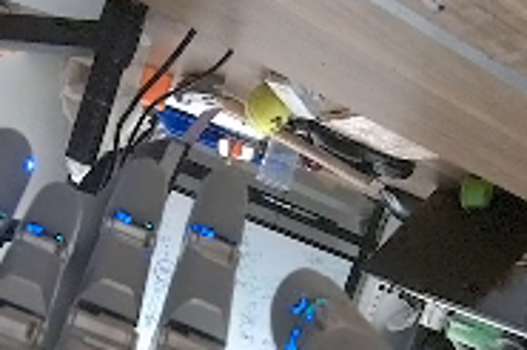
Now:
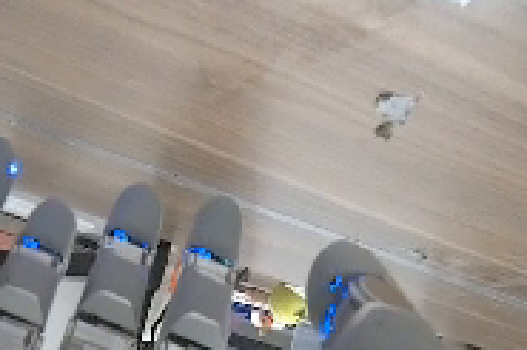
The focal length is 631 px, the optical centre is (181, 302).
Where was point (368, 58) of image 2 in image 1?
out of view
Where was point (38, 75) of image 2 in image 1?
out of view
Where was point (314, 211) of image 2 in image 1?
out of view
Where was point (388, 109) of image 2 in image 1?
out of view
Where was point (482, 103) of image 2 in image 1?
out of view
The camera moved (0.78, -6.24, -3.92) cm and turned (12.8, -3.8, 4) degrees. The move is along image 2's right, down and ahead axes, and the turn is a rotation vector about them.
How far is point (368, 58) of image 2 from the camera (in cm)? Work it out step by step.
Same point in image 1: out of view, so can't triangulate
Depth ≈ 22.7 cm
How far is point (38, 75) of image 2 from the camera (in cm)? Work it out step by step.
Same point in image 1: out of view, so can't triangulate
Depth ≈ 33.3 cm
